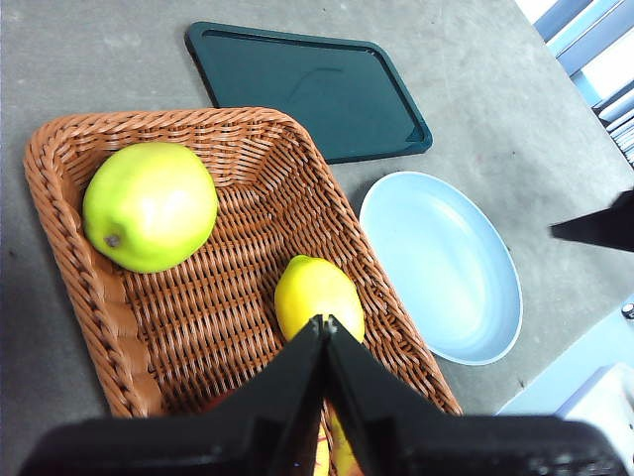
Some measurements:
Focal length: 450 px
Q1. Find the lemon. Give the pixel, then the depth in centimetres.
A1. x=315, y=293, 29 centimeters

